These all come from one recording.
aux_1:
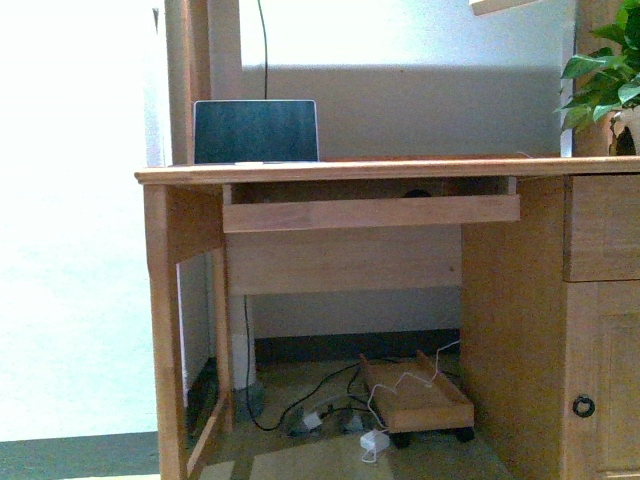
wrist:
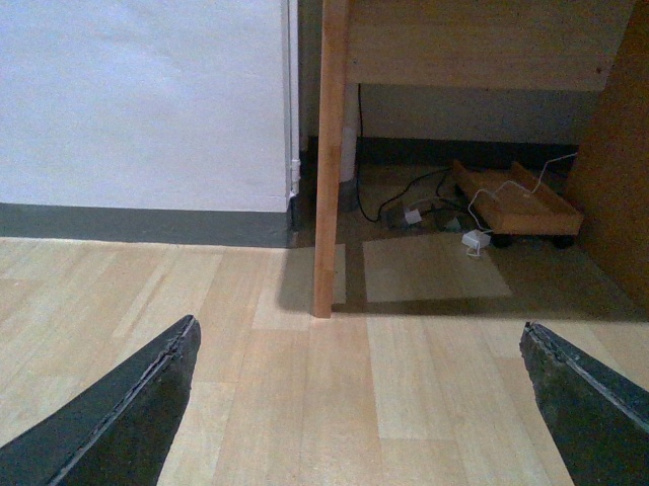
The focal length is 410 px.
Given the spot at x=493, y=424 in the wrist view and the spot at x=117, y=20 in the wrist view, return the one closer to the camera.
the spot at x=493, y=424 in the wrist view
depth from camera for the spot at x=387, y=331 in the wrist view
roughly 0.869 meters
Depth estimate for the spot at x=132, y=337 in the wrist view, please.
roughly 0.820 meters
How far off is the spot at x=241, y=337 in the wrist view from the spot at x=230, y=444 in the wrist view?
roughly 0.238 meters
